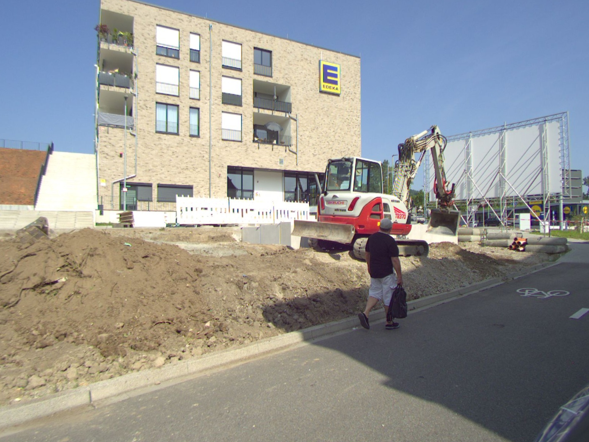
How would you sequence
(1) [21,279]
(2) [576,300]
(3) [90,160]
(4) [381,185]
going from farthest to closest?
1. (3) [90,160]
2. (4) [381,185]
3. (2) [576,300]
4. (1) [21,279]

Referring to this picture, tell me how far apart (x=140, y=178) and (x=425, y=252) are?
80.6 ft

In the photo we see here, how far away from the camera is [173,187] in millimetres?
30539

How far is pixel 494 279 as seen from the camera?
10442 millimetres

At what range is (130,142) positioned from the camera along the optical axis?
2882 centimetres

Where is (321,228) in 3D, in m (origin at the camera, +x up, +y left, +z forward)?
(-0.17, -0.66, 9.47)

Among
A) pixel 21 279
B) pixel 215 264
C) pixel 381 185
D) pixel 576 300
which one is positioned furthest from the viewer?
pixel 381 185

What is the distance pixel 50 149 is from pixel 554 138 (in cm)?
3979

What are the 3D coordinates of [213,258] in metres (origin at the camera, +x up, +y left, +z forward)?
(-0.72, 1.60, 7.37)

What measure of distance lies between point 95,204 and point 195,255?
24011mm

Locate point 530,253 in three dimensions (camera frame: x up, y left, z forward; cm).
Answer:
(-130, -968, 1640)

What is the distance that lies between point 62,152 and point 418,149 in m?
37.1

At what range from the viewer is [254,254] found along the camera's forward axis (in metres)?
8.15

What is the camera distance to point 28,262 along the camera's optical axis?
498 centimetres

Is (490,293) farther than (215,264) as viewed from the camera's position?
Yes

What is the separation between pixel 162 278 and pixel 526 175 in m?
17.7

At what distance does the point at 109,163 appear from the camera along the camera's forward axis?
91.8 ft

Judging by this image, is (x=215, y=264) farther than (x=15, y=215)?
No

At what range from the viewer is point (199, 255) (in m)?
7.35

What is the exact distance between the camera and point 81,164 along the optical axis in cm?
3348

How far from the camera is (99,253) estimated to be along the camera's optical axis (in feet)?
18.1

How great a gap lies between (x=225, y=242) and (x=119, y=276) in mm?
5536
